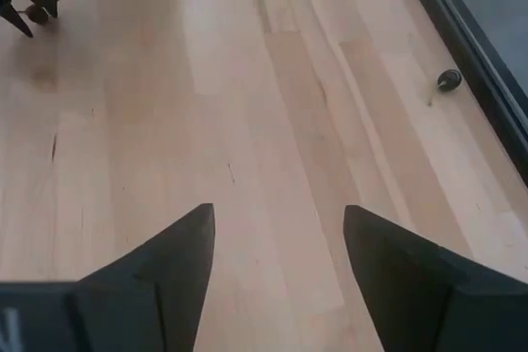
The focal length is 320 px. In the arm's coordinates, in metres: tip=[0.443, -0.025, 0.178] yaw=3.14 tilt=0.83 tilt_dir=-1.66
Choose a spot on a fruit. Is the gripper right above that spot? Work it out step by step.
Fruit: pixel (449, 79)
Spot straight below the gripper: (239, 293)
Gap right in the picture ≈ 0.243 m
Gap up in the picture ≈ 0.234 m
Picture right, in the arm's axes = (cos(yaw), sin(yaw)) = (cos(3.14), sin(3.14)) = (-1.000, 0.002)
Picture up, in the arm's axes = (-sin(yaw), cos(yaw)) = (-0.002, -1.000)
Move = gap right · picture right + gap up · picture up = 0.243 · (-1.000, 0.002) + 0.234 · (-0.002, -1.000) = (-0.243, -0.234) m
Goal = tip + move = (0.443, -0.025) + (-0.243, -0.234) = (0.200, -0.259) m
Distance to move = √((-0.243)² + (-0.234)²) = 0.337 m
Lined up (within 0.02 m)? 0.337 ≥ 0.02, so no
